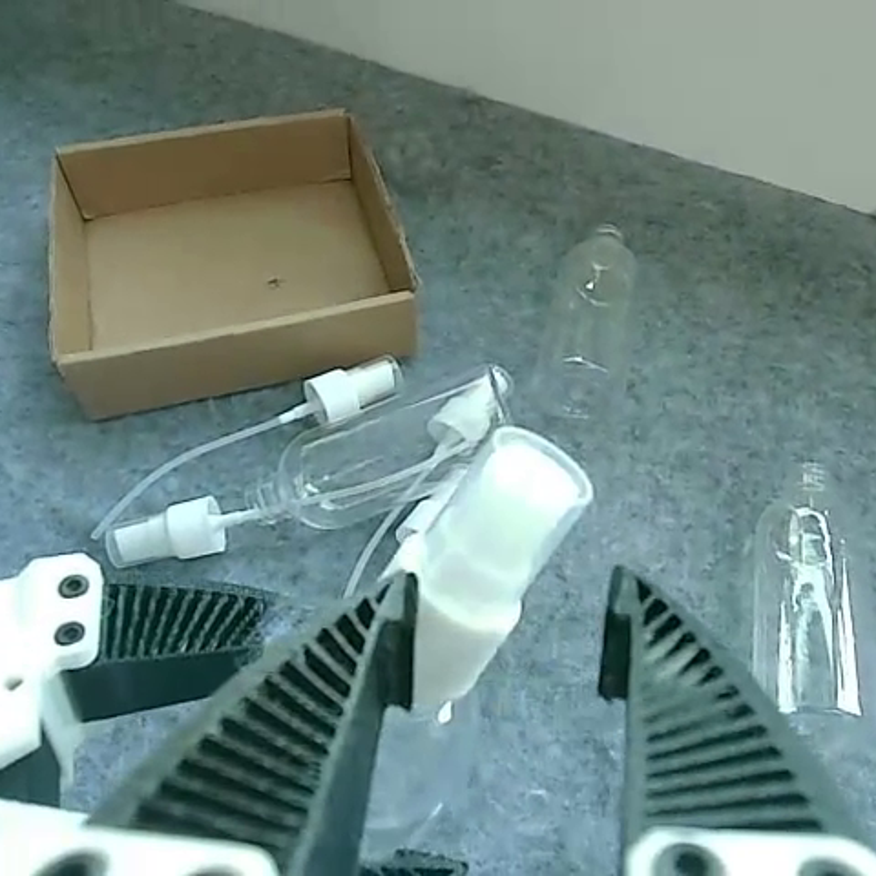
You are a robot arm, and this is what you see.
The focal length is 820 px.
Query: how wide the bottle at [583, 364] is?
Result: approximately 3.9 cm
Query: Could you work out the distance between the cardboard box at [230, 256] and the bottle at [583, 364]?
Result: approximately 19.1 cm
